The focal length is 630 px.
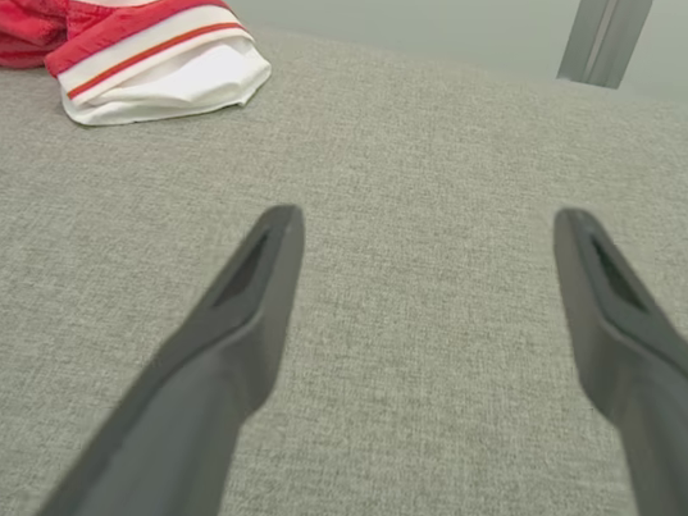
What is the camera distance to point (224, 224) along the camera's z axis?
0.263m

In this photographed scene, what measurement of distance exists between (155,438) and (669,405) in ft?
0.184

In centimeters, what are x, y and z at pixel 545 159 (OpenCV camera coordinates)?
(10.7, -5.3, 32.1)

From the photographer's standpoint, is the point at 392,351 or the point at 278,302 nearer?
the point at 278,302

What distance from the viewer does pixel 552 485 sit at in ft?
0.631

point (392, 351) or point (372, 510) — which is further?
point (392, 351)

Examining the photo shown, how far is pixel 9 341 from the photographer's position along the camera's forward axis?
0.218 meters

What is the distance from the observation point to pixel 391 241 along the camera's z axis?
0.262 m

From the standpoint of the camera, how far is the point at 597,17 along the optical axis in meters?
0.673

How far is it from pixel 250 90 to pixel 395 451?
221mm

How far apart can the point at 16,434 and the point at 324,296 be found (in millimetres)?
104

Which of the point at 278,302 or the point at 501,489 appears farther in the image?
the point at 501,489

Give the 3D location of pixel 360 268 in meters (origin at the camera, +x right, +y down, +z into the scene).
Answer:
(0.007, 0.004, 0.250)

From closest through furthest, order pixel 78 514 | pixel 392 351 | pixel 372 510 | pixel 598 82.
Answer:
pixel 78 514, pixel 372 510, pixel 392 351, pixel 598 82

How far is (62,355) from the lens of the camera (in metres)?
0.215

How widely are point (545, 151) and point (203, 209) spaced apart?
0.182 meters

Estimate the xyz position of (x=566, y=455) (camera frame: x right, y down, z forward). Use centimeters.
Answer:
(7.1, 6.3, 19.9)

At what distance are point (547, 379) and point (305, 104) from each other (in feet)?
0.664

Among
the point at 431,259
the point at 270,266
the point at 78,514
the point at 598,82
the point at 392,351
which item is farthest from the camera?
the point at 598,82

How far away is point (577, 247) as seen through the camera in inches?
3.61

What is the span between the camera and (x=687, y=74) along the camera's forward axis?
2.269 ft

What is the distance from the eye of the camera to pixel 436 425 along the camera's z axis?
0.204 metres

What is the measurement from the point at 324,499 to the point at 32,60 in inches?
11.42
